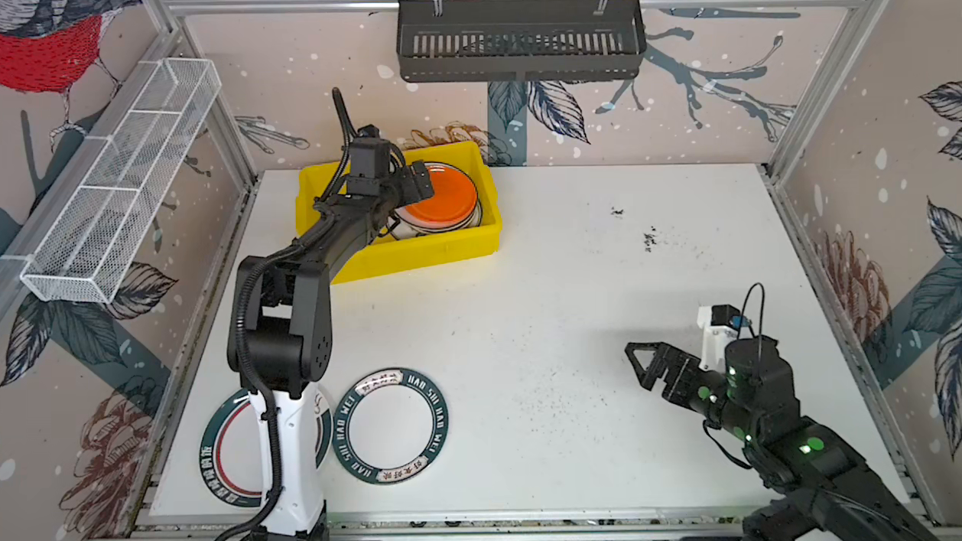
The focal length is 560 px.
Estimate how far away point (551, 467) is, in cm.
84.4
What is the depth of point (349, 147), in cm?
83.4
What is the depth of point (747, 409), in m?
0.620
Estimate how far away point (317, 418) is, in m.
0.875
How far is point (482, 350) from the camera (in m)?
0.972
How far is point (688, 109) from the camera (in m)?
1.188
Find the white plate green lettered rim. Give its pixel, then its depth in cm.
(389, 425), 87.0 cm
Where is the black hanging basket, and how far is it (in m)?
(438, 43), 0.969 m
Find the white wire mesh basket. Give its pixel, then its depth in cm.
(94, 235), 73.3 cm
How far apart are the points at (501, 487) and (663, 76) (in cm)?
81.7
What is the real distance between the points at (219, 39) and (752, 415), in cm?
105.9
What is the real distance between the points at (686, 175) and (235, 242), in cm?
100.9
